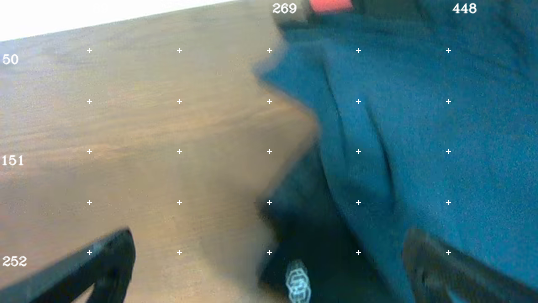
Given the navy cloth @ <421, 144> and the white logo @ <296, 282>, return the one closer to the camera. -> The white logo.
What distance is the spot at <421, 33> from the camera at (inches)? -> About 13.5 inches.
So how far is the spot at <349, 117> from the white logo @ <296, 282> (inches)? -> About 6.2 inches.
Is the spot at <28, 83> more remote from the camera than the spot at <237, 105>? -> Yes.
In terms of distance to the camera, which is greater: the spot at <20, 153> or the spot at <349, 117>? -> The spot at <20, 153>.
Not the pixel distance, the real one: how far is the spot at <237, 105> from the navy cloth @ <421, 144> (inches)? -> About 8.4 inches.
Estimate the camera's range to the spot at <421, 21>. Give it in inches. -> About 14.7 inches.
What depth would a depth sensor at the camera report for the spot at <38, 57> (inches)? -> About 17.8 inches.
